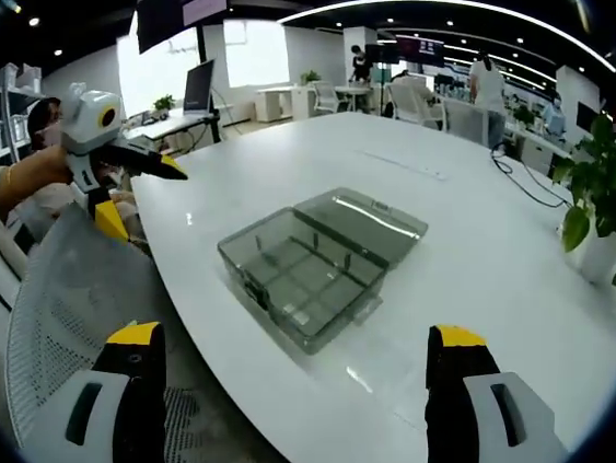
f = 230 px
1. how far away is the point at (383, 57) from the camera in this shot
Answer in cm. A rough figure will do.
279
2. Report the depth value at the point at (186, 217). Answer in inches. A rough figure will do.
16
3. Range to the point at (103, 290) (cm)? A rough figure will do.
17
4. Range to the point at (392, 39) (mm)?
4136
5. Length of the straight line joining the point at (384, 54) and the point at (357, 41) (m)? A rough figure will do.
2.19
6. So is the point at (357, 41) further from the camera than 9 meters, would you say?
No.
